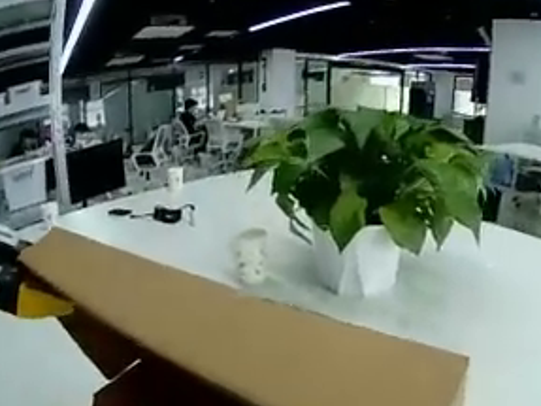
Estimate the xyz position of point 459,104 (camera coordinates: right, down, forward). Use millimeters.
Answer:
(2713, -1580, 5396)

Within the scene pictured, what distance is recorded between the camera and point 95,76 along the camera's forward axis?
609.7 centimetres

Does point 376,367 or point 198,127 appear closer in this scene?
point 376,367

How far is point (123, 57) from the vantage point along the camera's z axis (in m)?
6.184

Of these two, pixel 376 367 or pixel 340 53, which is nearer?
pixel 376 367

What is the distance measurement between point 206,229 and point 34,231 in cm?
68.4

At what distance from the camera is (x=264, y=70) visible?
249.89 inches

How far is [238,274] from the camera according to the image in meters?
0.735

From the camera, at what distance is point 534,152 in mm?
3137

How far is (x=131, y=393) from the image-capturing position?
330 millimetres

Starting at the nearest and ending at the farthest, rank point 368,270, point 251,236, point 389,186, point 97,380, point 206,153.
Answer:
1. point 97,380
2. point 389,186
3. point 368,270
4. point 251,236
5. point 206,153

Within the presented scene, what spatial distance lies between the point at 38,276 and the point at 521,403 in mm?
479

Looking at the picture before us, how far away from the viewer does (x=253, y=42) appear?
6670 millimetres

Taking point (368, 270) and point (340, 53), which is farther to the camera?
point (340, 53)

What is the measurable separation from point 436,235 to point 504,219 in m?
3.886

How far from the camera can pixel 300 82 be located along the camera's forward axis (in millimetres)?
6632

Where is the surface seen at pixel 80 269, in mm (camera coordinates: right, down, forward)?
(-115, 33, 217)

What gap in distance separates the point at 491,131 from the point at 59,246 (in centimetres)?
564.6

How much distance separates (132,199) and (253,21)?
17.209 feet

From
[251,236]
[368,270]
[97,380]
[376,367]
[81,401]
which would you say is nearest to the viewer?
[376,367]

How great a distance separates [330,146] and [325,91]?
635.1cm

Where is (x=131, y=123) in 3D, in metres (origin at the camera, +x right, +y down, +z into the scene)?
(-2.403, -1.392, 6.409)

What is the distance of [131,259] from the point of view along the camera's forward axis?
0.208 meters
